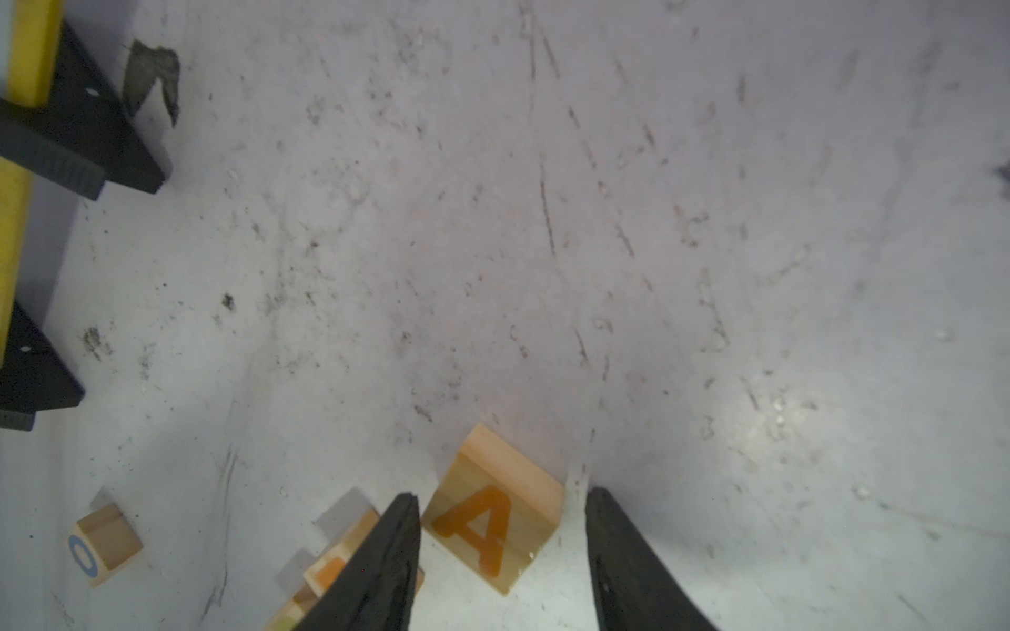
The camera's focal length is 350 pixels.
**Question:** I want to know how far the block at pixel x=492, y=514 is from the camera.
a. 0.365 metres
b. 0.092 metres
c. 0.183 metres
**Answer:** b

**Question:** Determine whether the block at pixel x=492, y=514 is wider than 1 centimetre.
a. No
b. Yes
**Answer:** b

